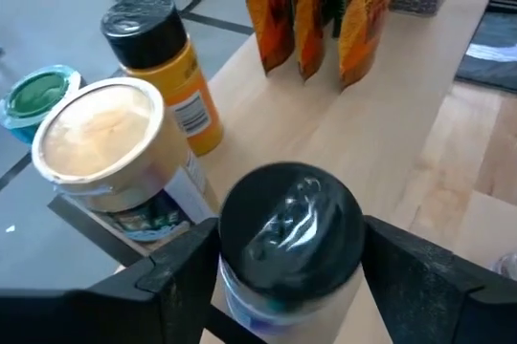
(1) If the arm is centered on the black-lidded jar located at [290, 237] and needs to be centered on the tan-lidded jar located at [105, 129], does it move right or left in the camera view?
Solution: left
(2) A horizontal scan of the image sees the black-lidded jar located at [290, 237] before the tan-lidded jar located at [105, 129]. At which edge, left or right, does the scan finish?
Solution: left
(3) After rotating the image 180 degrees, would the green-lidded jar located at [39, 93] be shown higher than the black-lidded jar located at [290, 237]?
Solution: no
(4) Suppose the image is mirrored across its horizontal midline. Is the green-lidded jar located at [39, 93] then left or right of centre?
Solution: left
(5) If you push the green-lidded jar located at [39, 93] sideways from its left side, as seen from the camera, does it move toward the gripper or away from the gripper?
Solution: toward the gripper
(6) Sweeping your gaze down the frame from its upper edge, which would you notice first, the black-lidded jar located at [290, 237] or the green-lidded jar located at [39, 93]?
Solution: the green-lidded jar
